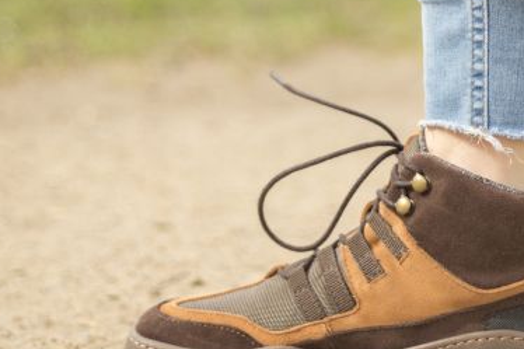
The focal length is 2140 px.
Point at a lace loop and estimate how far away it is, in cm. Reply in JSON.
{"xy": [384, 154], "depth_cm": 126.4}
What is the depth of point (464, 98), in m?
1.184
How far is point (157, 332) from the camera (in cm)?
125.7
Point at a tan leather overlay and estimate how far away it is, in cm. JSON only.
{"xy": [384, 293], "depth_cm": 121.7}
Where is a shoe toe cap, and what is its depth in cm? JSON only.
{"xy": [191, 332], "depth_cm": 125.0}
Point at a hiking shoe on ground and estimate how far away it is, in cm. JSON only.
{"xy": [412, 300], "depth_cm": 121.1}
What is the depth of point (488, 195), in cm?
118.6
